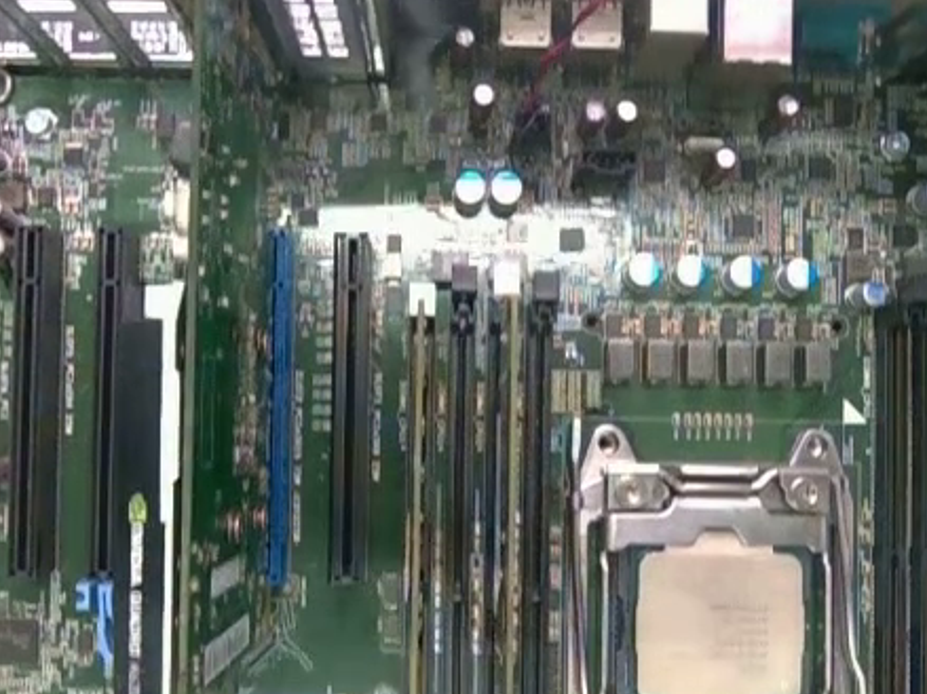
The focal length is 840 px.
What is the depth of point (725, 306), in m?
0.22
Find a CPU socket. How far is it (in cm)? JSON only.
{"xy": [710, 606], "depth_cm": 21.4}
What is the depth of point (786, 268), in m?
0.22
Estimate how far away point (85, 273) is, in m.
0.22
